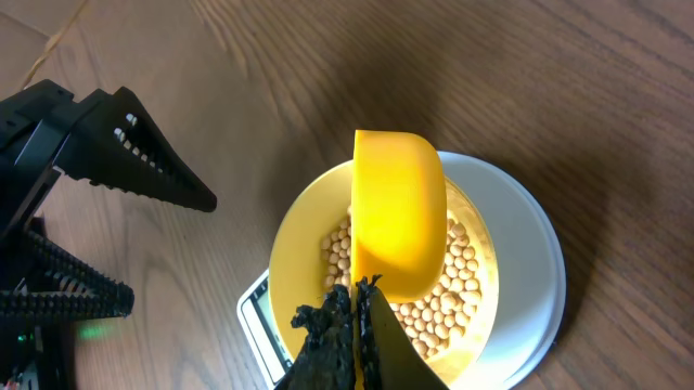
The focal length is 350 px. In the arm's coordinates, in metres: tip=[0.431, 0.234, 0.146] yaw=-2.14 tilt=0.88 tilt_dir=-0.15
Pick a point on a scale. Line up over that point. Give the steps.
Scale: pixel (518, 226)
Going straight down, the gripper lands at: (431, 322)
Gap right in the image ≈ 0.048 m
Gap up in the image ≈ 0.047 m
Image right, in the arm's axes = (cos(yaw), sin(yaw)) = (cos(-2.14), sin(-2.14)) = (-0.539, -0.842)
Image up, in the arm's axes = (-sin(yaw), cos(yaw)) = (0.842, -0.539)
Move = gap right × image right + gap up × image up = 0.048 × (-0.539, -0.842) + 0.047 × (0.842, -0.539) = (0.014, -0.066) m
Goal = tip + move = (0.431, 0.234) + (0.014, -0.066) = (0.445, 0.168) m
Distance to move = √(0.014² + (-0.066)²) = 0.067 m
Lined up before the move (within 0.02 m)? 0.067 ≥ 0.02, so no
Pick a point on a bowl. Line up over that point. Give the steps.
Bowl: pixel (317, 212)
Going straight down, the gripper lands at: (431, 322)
Gap right in the image ≈ -0.056 m
Gap up in the image ≈ 0.059 m
Image right, in the arm's axes = (cos(yaw), sin(yaw)) = (cos(-2.14), sin(-2.14)) = (-0.539, -0.842)
Image up, in the arm's axes = (-sin(yaw), cos(yaw)) = (0.842, -0.539)
Move = gap right × image right + gap up × image up = -0.056 × (-0.539, -0.842) + 0.059 × (0.842, -0.539) = (0.080, 0.015) m
Goal = tip + move = (0.431, 0.234) + (0.080, 0.015) = (0.511, 0.249) m
Distance to move = √(0.080² + 0.015²) = 0.081 m
Lined up before the move (within 0.02 m)? 0.081 ≥ 0.02, so no
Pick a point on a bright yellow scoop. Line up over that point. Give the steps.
Bright yellow scoop: pixel (398, 184)
Going straight down, the gripper lands at: (431, 322)
Gap right in the image ≈ 0.013 m (measured in the arm's xy plane; from this camera angle, the point appears left of the landing spot)
Gap up in the image ≈ 0.043 m
Image right, in the arm's axes = (cos(yaw), sin(yaw)) = (cos(-2.14), sin(-2.14)) = (-0.539, -0.842)
Image up, in the arm's axes = (-sin(yaw), cos(yaw)) = (0.842, -0.539)
Move = gap right × image right + gap up × image up = 0.013 × (-0.539, -0.842) + 0.043 × (0.842, -0.539) = (0.029, -0.034) m
Goal = tip + move = (0.431, 0.234) + (0.029, -0.034) = (0.460, 0.200) m
Distance to move = √(0.029² + (-0.034)²) = 0.045 m
Lined up before the move (within 0.02 m)? 0.045 ≥ 0.02, so no
